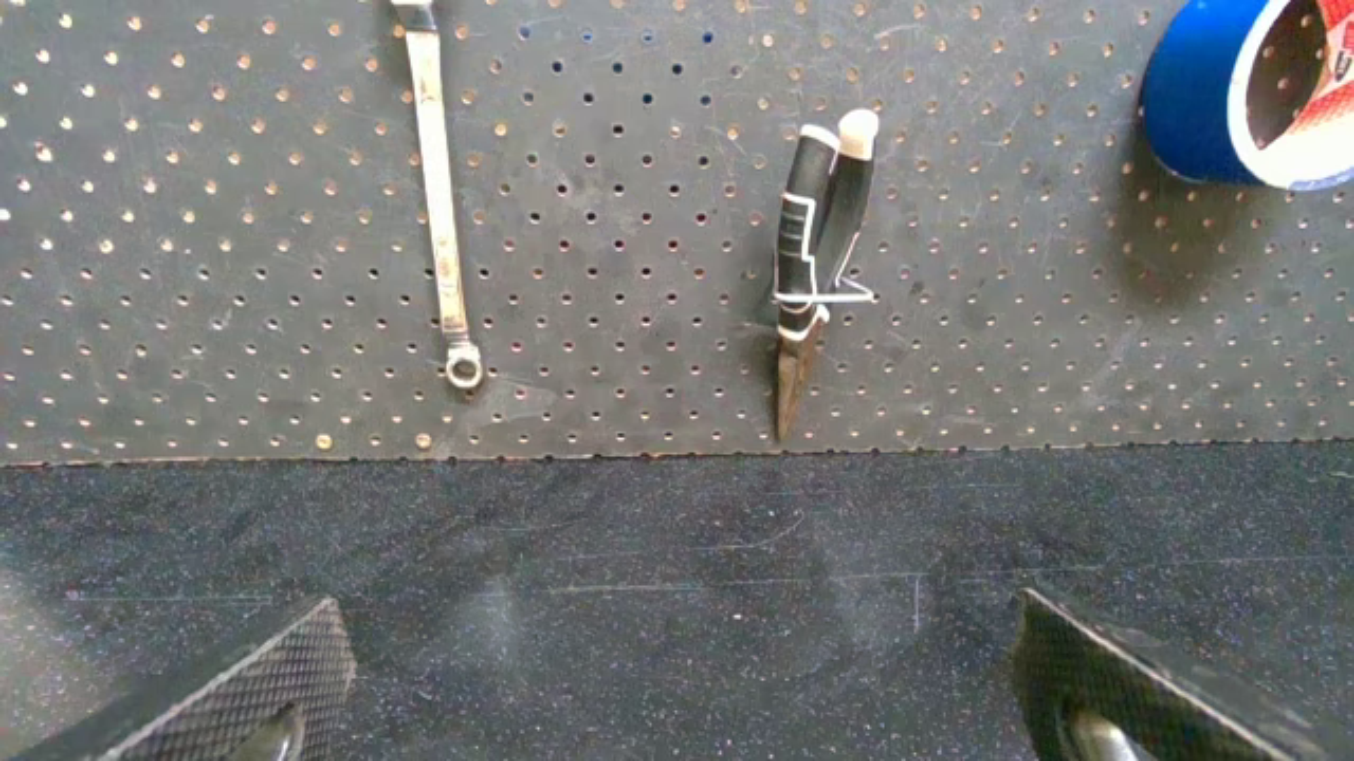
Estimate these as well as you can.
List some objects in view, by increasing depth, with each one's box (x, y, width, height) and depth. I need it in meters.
blue tape roll: [1140, 0, 214, 190], 0.291 m
black handled pliers: [772, 110, 106, 330], 0.313 m
metal wrench: [391, 0, 93, 389], 0.353 m

